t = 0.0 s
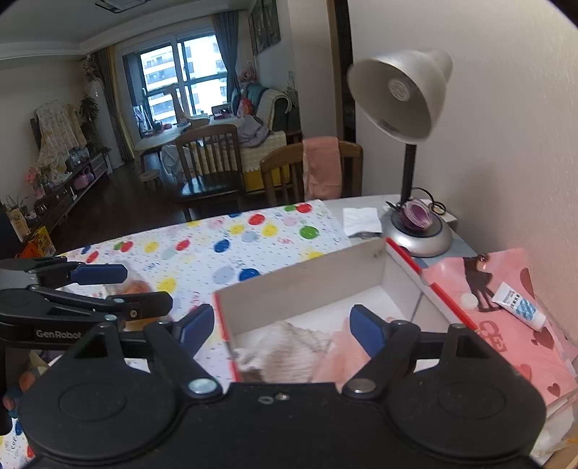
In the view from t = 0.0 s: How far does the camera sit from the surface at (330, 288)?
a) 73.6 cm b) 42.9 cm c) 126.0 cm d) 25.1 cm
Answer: b
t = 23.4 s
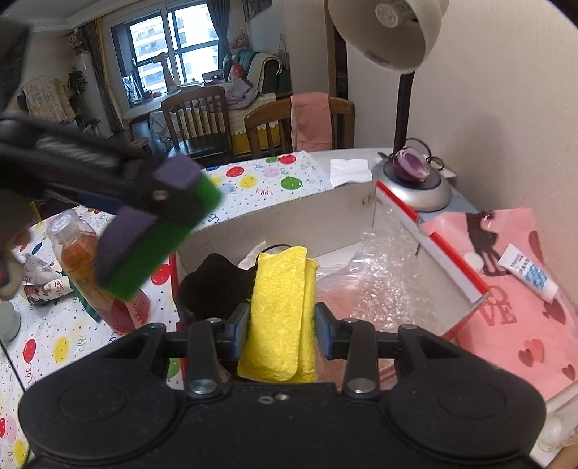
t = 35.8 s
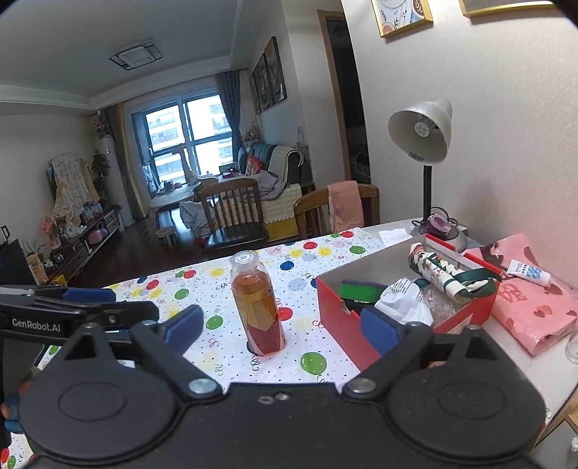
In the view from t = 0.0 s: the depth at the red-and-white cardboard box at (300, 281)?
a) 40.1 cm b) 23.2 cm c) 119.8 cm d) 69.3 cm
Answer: a
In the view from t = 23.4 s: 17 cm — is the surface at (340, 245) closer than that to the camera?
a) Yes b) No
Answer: b
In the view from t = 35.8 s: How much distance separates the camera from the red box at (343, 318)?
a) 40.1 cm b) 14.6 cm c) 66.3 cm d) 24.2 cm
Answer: a
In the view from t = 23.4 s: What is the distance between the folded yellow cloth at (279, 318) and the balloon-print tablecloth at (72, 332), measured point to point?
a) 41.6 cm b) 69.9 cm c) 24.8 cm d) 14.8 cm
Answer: a
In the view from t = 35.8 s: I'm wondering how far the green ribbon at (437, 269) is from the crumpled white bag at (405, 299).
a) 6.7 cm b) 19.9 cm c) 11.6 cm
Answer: c
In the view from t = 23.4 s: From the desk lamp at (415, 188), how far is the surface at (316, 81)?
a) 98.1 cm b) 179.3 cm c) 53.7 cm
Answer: b
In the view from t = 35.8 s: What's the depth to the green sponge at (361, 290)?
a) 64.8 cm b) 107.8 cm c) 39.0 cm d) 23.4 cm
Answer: c
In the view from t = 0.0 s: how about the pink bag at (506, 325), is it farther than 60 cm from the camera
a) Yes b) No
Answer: b
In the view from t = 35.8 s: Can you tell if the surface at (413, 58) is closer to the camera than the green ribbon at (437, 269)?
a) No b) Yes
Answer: a
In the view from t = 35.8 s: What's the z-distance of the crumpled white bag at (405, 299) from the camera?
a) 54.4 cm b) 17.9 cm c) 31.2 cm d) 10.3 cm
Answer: c
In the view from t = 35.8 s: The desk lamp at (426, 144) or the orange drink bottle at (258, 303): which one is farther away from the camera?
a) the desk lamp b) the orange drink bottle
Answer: a
